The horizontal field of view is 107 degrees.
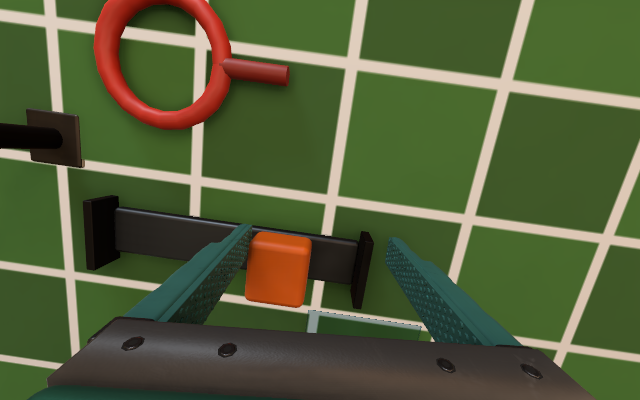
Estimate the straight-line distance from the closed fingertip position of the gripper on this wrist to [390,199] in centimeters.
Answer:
8.0

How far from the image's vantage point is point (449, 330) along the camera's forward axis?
0.11 m

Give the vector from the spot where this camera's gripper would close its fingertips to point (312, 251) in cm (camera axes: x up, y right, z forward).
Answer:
(-1.2, -0.7, 2.5)

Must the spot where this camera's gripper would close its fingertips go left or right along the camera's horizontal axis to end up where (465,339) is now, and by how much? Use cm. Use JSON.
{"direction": "right", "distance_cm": 6.0}

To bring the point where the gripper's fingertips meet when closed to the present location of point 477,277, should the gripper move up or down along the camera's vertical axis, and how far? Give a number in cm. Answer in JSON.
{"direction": "down", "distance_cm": 3.9}

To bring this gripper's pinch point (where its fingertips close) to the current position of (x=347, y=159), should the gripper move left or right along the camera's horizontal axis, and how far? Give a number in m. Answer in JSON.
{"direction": "right", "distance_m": 0.025}

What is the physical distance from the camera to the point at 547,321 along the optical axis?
0.24m

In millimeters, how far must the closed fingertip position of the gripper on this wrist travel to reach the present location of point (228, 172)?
110

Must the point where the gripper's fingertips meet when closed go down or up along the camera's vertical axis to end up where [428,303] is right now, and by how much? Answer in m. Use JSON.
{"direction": "down", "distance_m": 0.018}

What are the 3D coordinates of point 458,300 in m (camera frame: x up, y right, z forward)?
(-0.049, 0.067, 0.116)

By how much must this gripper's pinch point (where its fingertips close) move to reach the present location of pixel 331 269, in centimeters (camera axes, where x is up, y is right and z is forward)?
(-3.0, 1.1, 2.8)

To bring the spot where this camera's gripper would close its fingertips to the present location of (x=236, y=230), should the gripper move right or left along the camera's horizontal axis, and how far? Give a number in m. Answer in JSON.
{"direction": "left", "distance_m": 0.063}

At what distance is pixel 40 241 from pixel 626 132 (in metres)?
0.56

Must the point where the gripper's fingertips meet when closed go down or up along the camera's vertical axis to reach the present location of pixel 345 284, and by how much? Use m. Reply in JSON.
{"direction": "down", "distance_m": 0.049}

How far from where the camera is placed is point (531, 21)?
19.4 centimetres

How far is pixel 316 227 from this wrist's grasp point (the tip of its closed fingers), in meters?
0.03

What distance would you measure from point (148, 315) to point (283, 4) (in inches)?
9.21

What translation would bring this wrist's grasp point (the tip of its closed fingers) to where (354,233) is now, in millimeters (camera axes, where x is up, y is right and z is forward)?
(5, 34, 29)

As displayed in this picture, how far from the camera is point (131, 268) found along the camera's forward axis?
0.25 metres

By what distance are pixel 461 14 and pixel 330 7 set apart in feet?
0.35
